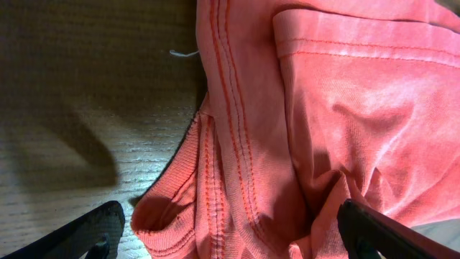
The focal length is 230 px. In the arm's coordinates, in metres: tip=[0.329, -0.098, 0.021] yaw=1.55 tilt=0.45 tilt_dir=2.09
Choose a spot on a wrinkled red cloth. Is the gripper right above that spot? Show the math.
Wrinkled red cloth: pixel (325, 126)
Going straight down, the gripper lands at: (215, 192)
Gap right in the image ≈ 0.058 m
Gap up in the image ≈ 0.029 m
Image right, in the arm's axes = (cos(yaw), sin(yaw)) = (cos(1.55), sin(1.55)) = (0.021, 1.000)
Image up, in the arm's axes = (-sin(yaw), cos(yaw)) = (-1.000, 0.021)
Move = gap right · image right + gap up · image up = 0.058 · (0.021, 1.000) + 0.029 · (-1.000, 0.021) = (-0.028, 0.059) m
New position = tip + move = (0.329, -0.098) + (-0.028, 0.059) = (0.301, -0.039) m
Length of the move = √((-0.028)² + 0.059²) = 0.065 m
Lined up (within 0.02 m)? 0.065 ≥ 0.02, so no
